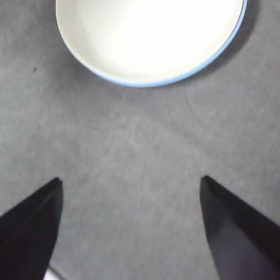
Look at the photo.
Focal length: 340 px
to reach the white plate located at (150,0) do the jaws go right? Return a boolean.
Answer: True
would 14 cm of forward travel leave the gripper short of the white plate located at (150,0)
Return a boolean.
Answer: True
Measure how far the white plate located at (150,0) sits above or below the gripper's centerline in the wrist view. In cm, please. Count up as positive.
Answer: 4.2
